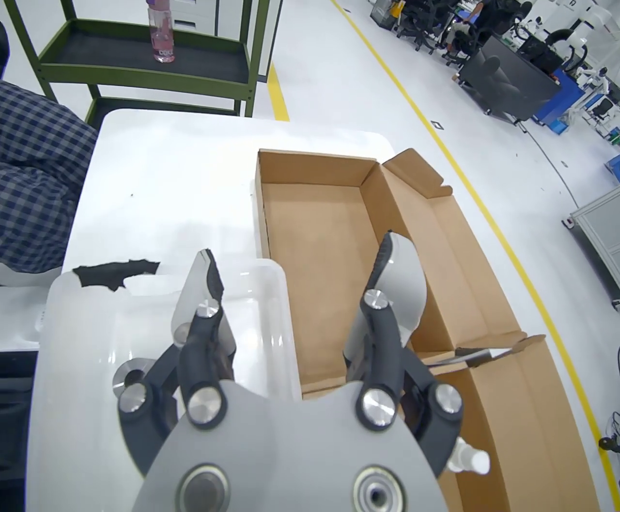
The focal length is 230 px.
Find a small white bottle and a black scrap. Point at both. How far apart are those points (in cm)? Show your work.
Small white bottle: pixel (467, 460), depth: about 15.9 cm
Black scrap: pixel (117, 274), depth: about 19.9 cm
Difference across the image: about 32.1 cm
Depth difference = 19.9 - 15.9 = 4.0 cm
Distance = sqrt(difference across the image^2 + depth difference^2) = sqrt(32.1^2 + 4.0^2) = 32.3 cm
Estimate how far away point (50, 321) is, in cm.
17.1
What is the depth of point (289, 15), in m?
2.431
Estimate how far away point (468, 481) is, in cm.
25.0
